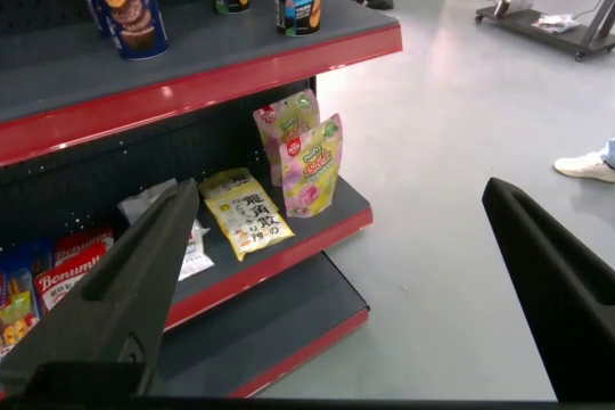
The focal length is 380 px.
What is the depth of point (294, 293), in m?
1.174
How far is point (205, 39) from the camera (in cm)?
52.1
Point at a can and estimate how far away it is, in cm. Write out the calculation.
Location: (145, 38)
Endpoints: (111, 32), (160, 20)
Size in the image = √((160 - 111)² + (32 - 20)²) = 50 px
Actual size ≈ 6.1 cm
Depth = focal length · actual size / size in the image = 380 · 6.1 / 50 = 46.4 cm
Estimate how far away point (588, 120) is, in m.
1.969
